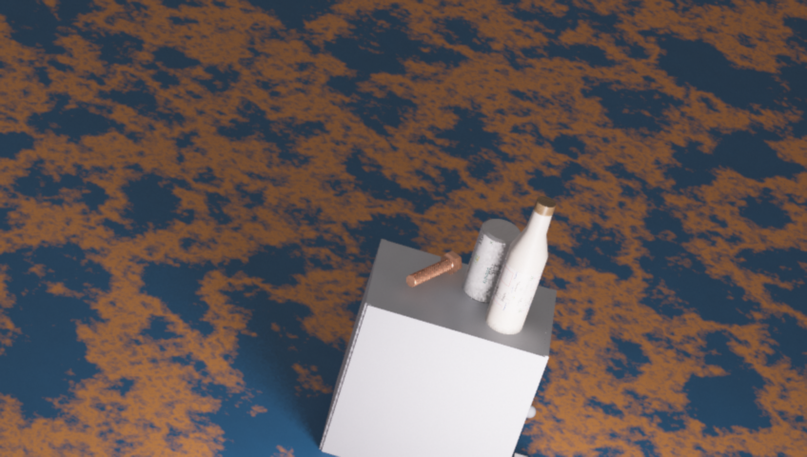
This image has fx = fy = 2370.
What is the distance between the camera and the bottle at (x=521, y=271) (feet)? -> 11.8
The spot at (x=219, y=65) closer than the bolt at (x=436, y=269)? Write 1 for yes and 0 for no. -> 0
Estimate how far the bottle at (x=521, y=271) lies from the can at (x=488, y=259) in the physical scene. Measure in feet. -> 0.3
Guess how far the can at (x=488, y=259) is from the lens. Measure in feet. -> 12.1
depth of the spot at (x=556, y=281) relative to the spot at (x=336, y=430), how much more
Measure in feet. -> 2.0
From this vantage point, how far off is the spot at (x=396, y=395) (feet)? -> 12.2
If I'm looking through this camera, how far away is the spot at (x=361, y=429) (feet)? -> 12.3
